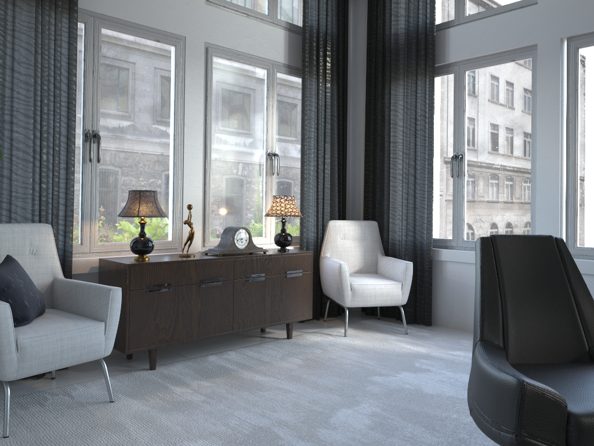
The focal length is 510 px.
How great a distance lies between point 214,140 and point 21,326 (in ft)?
6.23

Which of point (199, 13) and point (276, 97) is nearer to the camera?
point (199, 13)

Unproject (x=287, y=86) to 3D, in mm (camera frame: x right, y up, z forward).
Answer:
(-78, 951, 4213)

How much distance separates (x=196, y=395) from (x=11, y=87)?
1846 mm

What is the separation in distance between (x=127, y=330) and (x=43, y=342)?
2.06 feet

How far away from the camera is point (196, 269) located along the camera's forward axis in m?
3.02

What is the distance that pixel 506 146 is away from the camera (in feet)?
12.4

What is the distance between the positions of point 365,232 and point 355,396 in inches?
75.9

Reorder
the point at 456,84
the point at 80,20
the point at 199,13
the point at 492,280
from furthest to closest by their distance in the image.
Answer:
the point at 456,84 → the point at 199,13 → the point at 80,20 → the point at 492,280

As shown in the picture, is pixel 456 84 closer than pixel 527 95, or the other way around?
pixel 527 95

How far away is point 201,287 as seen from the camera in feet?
10.0

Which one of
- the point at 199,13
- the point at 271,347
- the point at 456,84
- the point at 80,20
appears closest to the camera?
the point at 80,20

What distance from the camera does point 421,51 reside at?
4.14m

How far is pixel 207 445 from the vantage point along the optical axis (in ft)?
6.46

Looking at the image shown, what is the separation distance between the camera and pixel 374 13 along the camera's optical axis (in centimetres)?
448

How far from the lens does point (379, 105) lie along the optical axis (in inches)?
174

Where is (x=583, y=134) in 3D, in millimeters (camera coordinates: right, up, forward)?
(1898, 449, 3401)

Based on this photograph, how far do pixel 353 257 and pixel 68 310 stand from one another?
2302mm

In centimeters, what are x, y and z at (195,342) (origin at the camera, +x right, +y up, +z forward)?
(-68, -95, 348)

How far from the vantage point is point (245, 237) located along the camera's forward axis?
338 centimetres

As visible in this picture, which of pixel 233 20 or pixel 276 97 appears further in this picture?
pixel 276 97

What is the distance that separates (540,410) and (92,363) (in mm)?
2469

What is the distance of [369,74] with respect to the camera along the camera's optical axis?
14.9 ft
